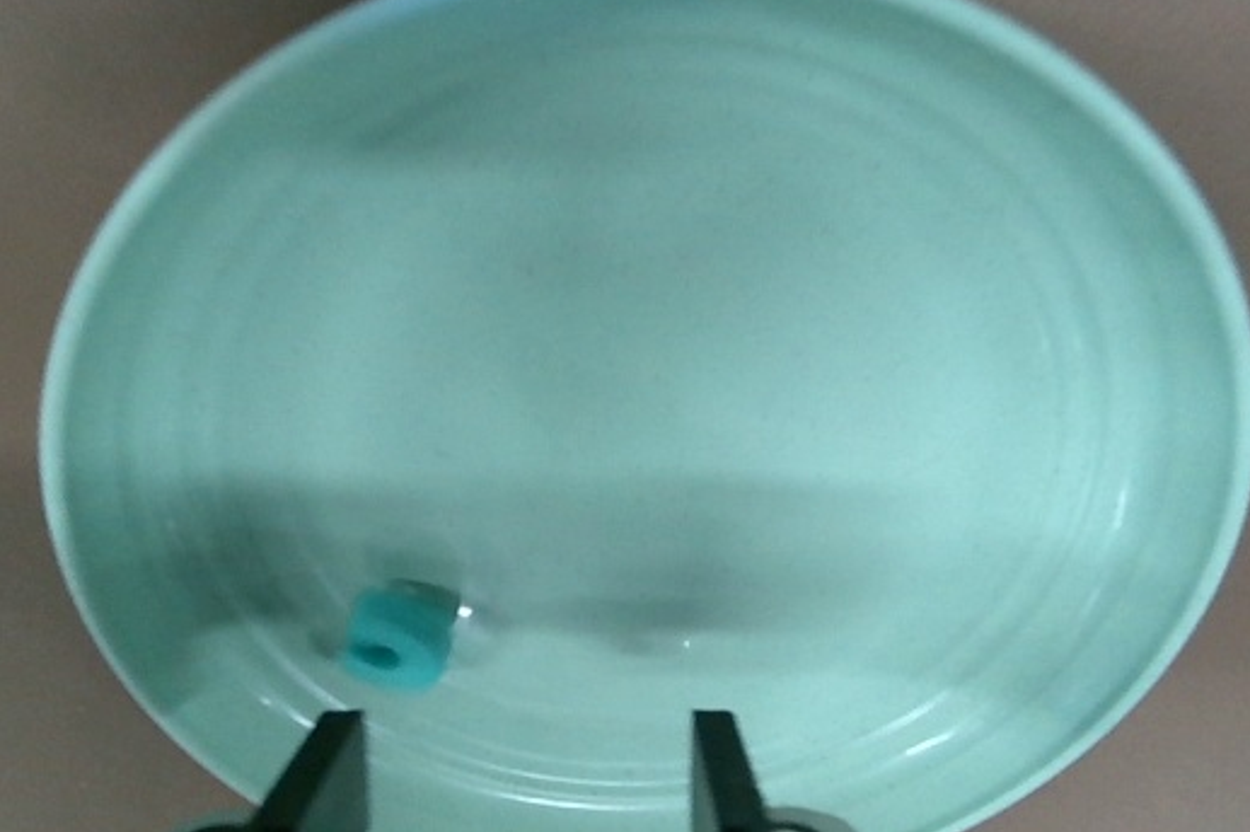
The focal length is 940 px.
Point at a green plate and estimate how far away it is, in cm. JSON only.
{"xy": [820, 293], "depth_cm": 15.7}
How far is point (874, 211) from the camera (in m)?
0.149
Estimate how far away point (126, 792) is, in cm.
23.0
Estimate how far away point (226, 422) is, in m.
0.164
